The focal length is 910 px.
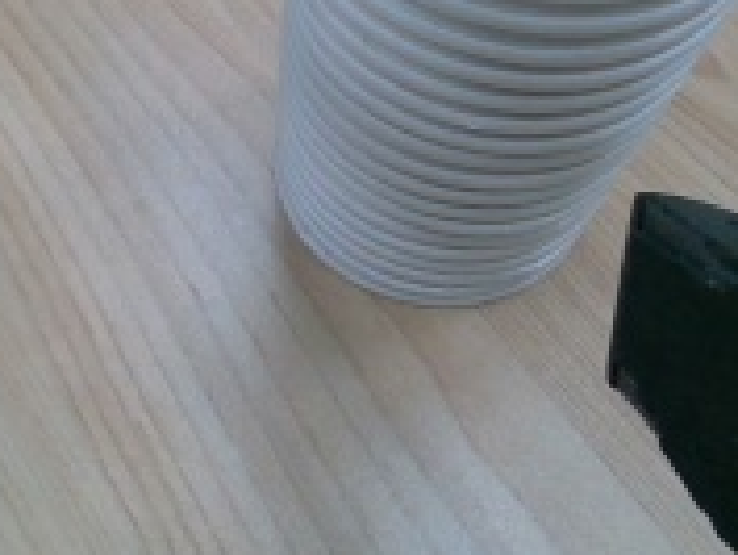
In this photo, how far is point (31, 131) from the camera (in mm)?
209

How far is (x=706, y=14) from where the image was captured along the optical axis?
0.439 feet

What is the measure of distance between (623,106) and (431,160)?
0.030 m

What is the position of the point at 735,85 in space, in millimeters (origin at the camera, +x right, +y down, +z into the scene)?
(90, -48, 239)

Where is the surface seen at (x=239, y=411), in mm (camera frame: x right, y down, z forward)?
(-27, 27, 185)

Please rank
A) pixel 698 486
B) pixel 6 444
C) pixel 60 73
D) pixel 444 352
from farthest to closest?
pixel 60 73, pixel 444 352, pixel 6 444, pixel 698 486

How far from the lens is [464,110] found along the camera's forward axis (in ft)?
0.461

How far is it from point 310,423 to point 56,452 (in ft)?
0.168

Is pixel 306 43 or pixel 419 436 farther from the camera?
pixel 419 436

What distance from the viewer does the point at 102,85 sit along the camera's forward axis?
0.217 m

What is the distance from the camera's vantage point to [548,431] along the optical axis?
192 mm

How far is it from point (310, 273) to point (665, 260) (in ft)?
0.381

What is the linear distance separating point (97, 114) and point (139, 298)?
5.1 cm

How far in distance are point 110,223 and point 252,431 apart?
58mm

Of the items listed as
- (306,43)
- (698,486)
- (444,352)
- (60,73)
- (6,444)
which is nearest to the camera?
(698,486)

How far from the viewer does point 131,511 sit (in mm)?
174

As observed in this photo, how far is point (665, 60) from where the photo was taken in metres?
0.138

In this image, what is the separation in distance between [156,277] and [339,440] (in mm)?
53

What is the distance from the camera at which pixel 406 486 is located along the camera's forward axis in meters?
0.183

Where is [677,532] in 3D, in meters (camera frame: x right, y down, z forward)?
(0.056, 0.047, 0.187)

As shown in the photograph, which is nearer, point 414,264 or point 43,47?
point 414,264

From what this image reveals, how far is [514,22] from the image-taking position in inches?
4.83

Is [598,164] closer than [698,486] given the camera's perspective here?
No
